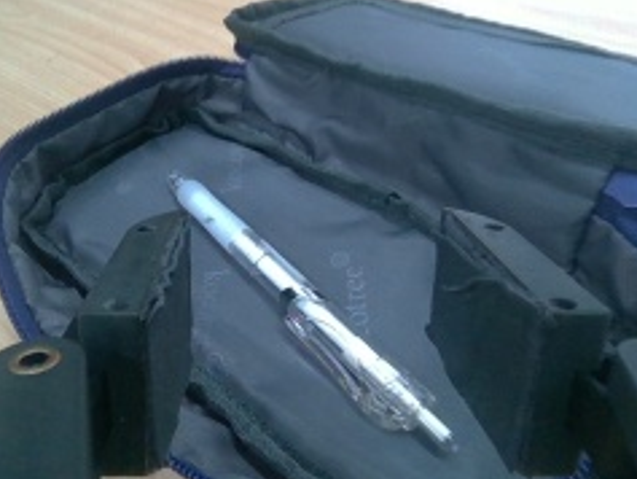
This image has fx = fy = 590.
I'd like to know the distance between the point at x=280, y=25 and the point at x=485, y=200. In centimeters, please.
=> 13.0cm
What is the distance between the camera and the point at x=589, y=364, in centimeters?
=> 7.5cm
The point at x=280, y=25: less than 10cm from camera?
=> no
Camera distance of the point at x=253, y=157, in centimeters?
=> 24.2cm
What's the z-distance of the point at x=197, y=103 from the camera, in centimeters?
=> 26.3cm
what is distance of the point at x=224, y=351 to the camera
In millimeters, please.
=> 181mm
